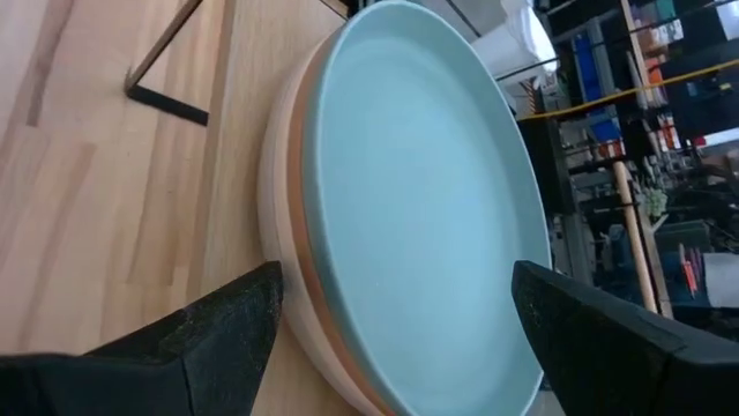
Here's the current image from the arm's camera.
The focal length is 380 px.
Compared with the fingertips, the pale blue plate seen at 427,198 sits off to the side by 2.0 centimeters to the right.
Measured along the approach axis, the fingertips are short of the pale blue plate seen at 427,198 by 8.4 centimeters.
